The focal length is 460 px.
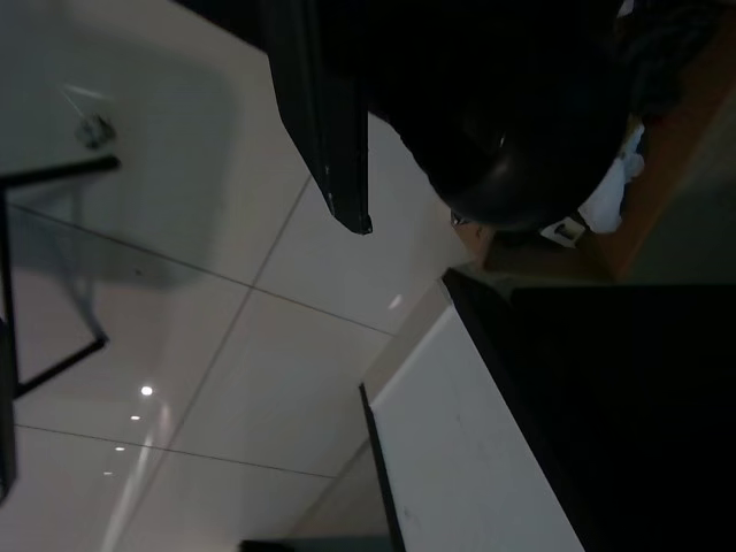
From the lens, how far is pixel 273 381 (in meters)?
1.024

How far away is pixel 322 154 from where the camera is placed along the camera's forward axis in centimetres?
8.4

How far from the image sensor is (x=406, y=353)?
3.173ft

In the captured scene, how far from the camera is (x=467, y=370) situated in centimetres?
80.2

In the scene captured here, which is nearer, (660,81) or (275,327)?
(660,81)

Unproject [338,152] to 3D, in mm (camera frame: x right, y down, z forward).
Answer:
(-6, -24, 83)

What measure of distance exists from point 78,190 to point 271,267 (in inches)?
13.25

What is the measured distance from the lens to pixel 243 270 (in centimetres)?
85.8

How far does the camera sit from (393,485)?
88.4 centimetres

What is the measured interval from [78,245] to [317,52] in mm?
856

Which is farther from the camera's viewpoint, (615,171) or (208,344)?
(208,344)

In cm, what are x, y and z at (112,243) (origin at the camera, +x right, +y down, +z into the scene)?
(-44.9, -6.8, 78.8)

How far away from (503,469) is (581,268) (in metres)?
0.382

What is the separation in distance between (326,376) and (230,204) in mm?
458

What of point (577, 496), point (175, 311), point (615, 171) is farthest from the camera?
point (175, 311)

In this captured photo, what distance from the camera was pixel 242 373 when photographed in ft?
3.259

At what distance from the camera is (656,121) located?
737 mm

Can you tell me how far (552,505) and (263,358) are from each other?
625 millimetres

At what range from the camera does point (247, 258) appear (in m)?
0.845

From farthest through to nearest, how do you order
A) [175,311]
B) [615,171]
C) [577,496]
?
1. [175,311]
2. [615,171]
3. [577,496]

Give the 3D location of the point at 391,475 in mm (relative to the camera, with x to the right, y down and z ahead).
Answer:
(40, 378, 897)

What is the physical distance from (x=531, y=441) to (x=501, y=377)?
0.114 metres
